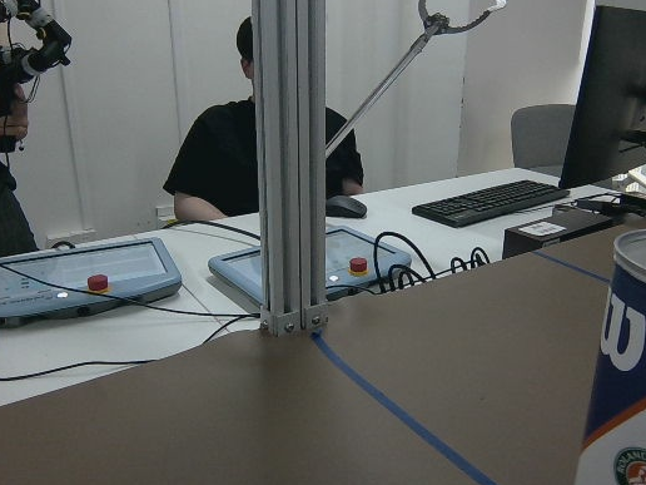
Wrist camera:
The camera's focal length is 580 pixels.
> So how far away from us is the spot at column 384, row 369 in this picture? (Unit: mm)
548 mm
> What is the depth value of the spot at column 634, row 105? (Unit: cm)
110.6 cm
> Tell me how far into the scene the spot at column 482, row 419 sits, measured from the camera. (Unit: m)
0.476 m
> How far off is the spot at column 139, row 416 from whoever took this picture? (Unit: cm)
48.7 cm
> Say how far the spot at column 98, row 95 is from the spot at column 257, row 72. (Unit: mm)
1964 mm
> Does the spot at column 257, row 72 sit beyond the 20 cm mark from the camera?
yep
